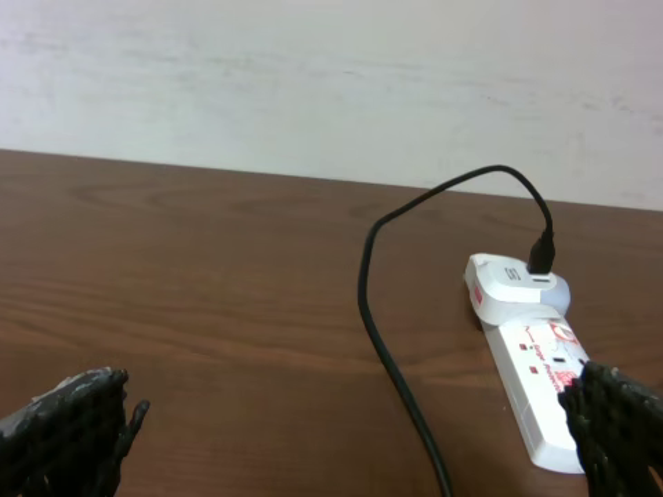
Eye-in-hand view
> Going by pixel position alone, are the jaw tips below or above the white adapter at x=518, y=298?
below
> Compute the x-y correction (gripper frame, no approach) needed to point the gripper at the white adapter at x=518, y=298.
right by 13.1 centimetres / down by 10.1 centimetres
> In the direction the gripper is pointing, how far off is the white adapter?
21.3 centimetres
